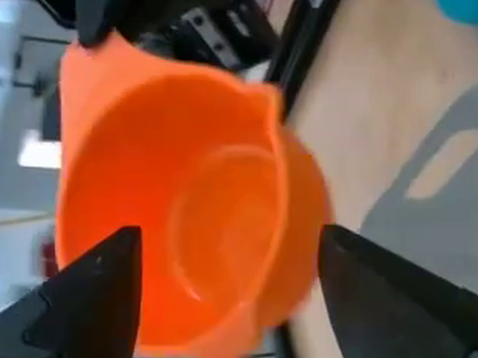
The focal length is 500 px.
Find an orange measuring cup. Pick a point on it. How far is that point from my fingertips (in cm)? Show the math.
Where the fingertips would meet: pixel (239, 252), depth: about 11.0 cm
Orange measuring cup: pixel (187, 167), depth: about 18.4 cm
Ahead = object depth - fingertip depth = 18.4 - 11.0 = 7.4 cm
Right of the fingertips: about -1.2 cm
Down from the fingertips: about -1.8 cm
Straight-line distance = sqrt(ahead^2 + right^2 + down^2) = sqrt(7.4^2 + (-1.2)^2 + (-1.8)^2) = 7.7 cm
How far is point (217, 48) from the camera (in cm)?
27.1
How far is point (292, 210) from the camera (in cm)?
12.6
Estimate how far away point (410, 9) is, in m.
0.41
